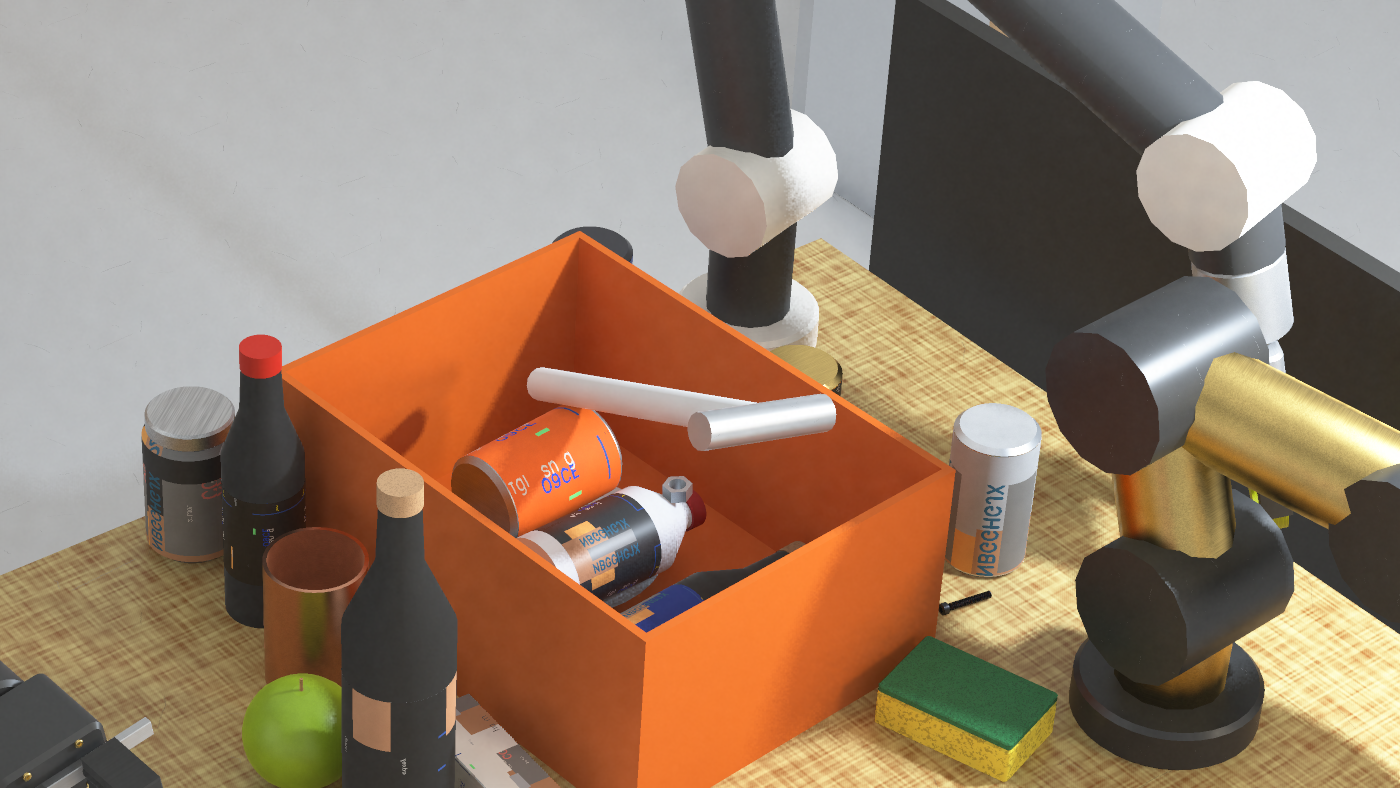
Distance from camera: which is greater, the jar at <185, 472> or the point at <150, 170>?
point at <150, 170>
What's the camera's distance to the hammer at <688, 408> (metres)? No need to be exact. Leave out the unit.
2.4
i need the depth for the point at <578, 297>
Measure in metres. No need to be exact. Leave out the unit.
2.7
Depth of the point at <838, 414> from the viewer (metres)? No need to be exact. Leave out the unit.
2.5
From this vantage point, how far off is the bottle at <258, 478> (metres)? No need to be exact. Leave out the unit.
2.5
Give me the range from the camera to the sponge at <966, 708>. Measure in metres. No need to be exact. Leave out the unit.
2.5
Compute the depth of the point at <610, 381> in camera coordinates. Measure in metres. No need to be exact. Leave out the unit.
2.5
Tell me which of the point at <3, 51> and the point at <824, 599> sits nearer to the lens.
point at <824, 599>
